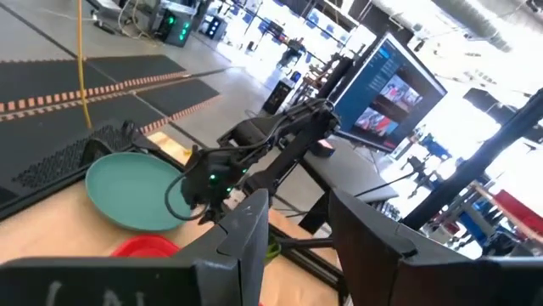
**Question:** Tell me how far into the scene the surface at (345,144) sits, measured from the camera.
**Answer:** 1.63 metres

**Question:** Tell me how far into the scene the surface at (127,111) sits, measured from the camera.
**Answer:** 2.41 metres

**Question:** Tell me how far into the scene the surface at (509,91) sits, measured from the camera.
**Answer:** 4.39 metres

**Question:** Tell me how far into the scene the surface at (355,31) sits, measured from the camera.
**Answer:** 5.07 metres

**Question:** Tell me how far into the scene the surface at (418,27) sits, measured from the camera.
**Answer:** 4.85 metres

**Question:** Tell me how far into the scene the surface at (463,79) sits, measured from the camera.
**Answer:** 4.69 metres

